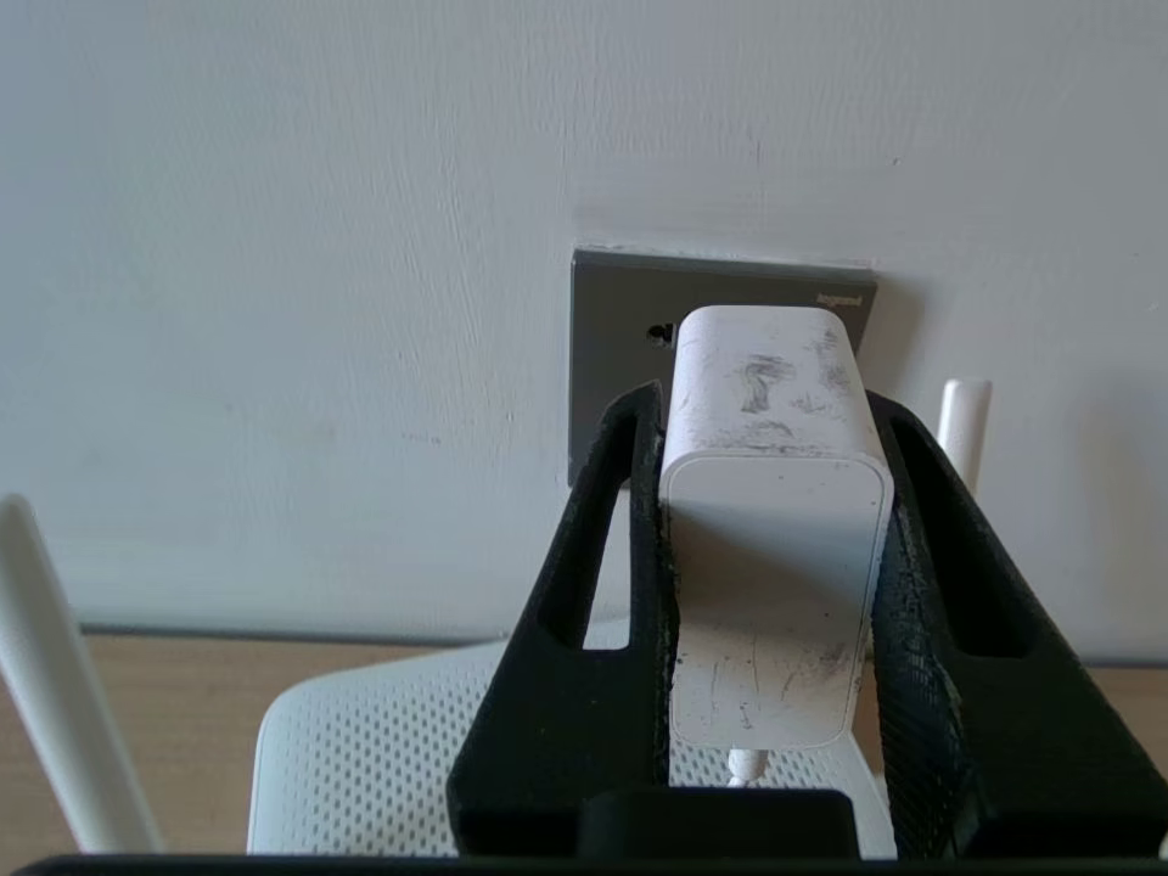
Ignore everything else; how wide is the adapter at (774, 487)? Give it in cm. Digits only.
2.7
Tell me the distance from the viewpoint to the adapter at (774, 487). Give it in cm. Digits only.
9.5
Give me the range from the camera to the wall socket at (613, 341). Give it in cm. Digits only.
23.9
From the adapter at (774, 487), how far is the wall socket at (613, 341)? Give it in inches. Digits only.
6.0
